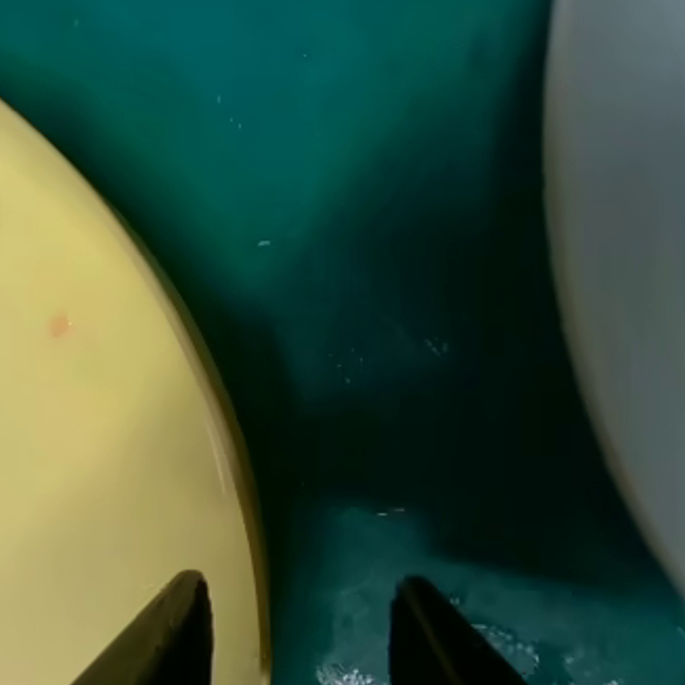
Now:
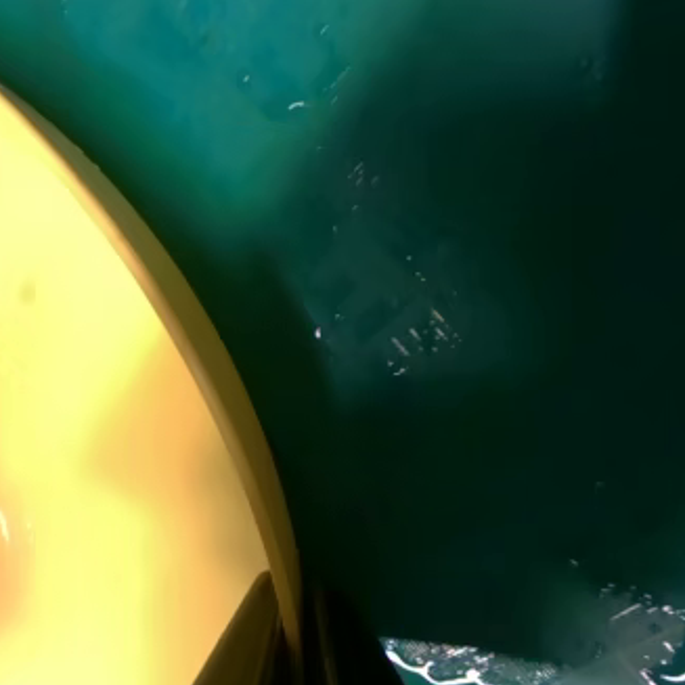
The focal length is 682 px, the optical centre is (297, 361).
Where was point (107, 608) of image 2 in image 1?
[83, 619]
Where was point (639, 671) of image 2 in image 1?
out of view
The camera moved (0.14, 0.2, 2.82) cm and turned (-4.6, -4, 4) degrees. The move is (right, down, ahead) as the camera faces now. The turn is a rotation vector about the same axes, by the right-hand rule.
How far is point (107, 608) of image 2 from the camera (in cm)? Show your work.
Same point in image 1: (83, 619)
Lens distortion: small
Corrected for the turn = (83, 619) rotated by (4.6, 4, -4) degrees = (155, 566)
Shift in x = 155 − 107 = 48 px
Pixels from centre = 155 − 297 = -142 px
Depth = (focal length × move right − pixels from centre × move ahead) ÷ shift = (682 × 0.14 − (-142) × 2.82) ÷ 48 = (95.48 − (-400.44)) ÷ 48 = 495.92 ÷ 48 = 10.3 cm
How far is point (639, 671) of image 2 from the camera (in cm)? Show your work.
Same point in image 1: out of view, so can't triangulate
Depth by eye ≈ 8.6 cm
